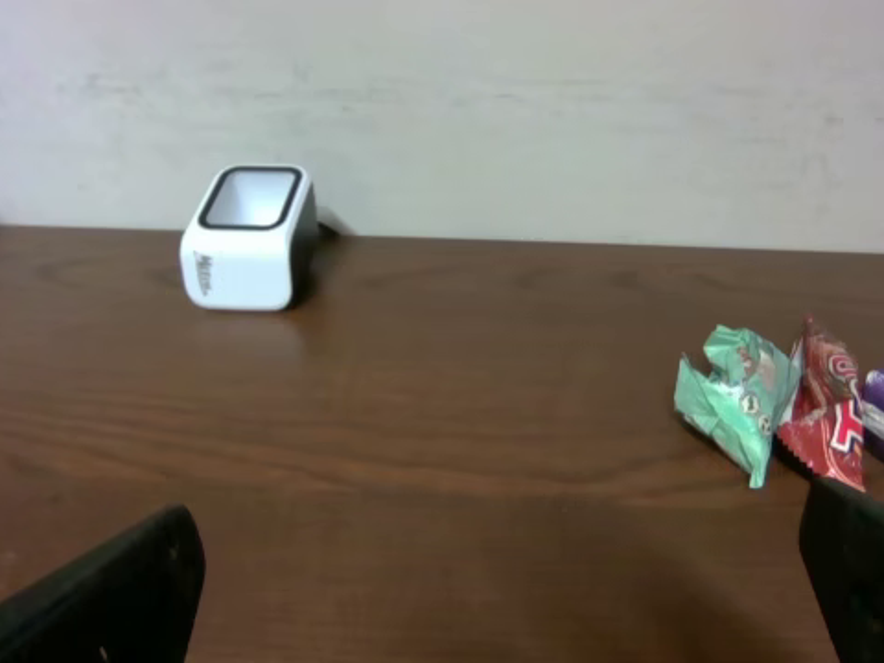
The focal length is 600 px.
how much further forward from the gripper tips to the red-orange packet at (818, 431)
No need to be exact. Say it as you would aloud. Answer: Eight inches
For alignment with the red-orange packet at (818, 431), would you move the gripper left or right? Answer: Right
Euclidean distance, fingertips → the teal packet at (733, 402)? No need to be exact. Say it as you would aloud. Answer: Eleven inches
